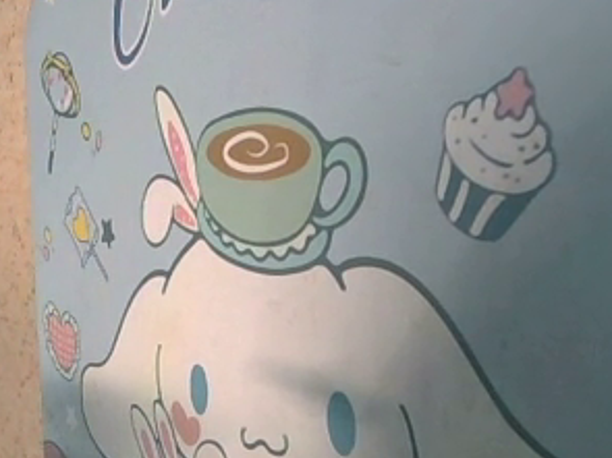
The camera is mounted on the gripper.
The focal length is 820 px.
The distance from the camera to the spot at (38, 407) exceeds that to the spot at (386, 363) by 29.7 centimeters.
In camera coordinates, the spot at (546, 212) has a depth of 7.8 centimeters.
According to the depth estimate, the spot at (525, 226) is 8.0 centimeters from the camera.
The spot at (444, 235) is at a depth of 8.8 centimeters.
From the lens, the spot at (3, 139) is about 42.1 centimeters away.
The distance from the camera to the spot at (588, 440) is 7.5 centimeters.
